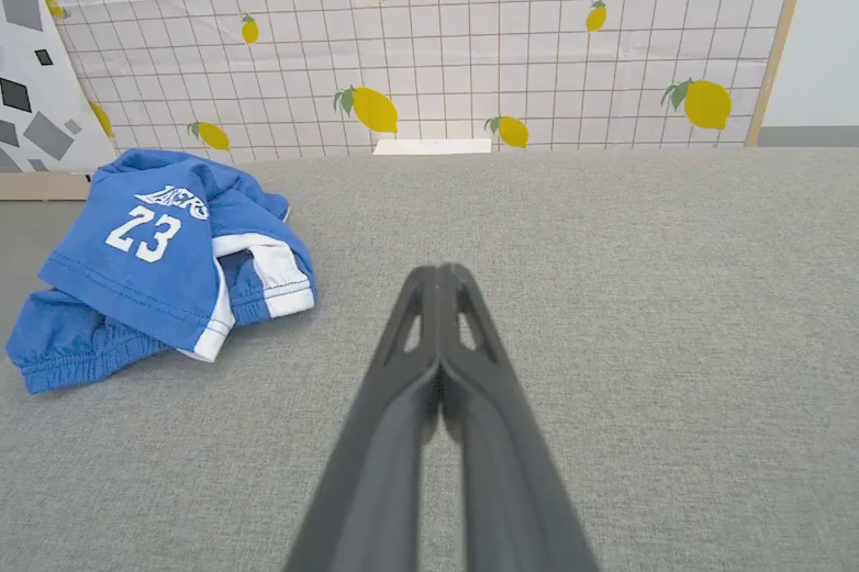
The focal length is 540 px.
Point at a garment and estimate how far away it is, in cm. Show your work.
Location: (178, 265)
Edges: (41, 278), (293, 234)
Size in pixels = sqrt((293 - 41)^2 + (278 - 234)^2) = 256 px
Actual size: about 15.7 cm
Depth = focal length * actual size / size in pixels = 540 * 15.7 / 256 = 33.1 cm
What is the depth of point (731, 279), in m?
0.315
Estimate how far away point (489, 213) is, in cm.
39.5
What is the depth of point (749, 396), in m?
0.251
